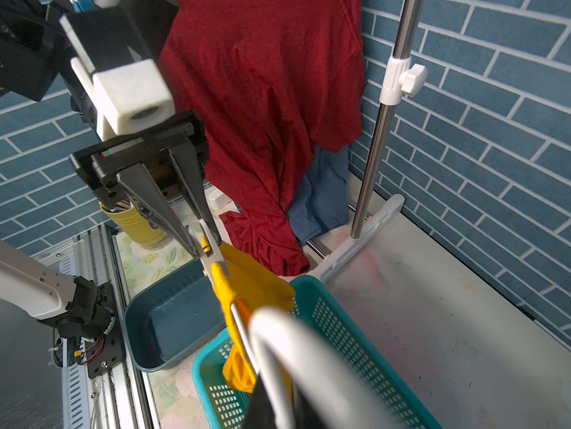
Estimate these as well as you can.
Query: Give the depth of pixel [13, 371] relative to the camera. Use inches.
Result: 19.1 inches
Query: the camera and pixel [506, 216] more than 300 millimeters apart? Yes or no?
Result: yes
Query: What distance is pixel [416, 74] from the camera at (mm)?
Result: 289 millimeters
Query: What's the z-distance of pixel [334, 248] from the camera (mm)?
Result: 617 millimeters
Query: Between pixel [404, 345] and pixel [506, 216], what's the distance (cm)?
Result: 30.4 centimeters
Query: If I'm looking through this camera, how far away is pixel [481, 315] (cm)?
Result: 51.0 centimeters
